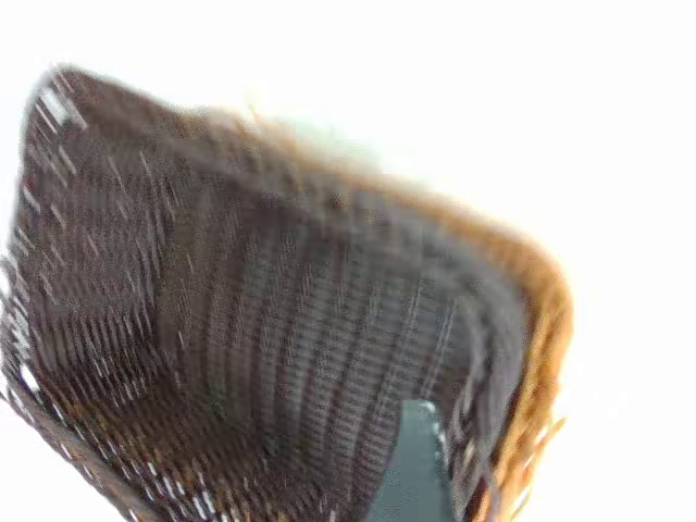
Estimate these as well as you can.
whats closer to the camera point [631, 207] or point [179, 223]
point [631, 207]
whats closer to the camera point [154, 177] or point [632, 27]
point [632, 27]
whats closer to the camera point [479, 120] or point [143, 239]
point [479, 120]
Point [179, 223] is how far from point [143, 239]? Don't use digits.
twenty-seven millimetres
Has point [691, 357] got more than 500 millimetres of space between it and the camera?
no
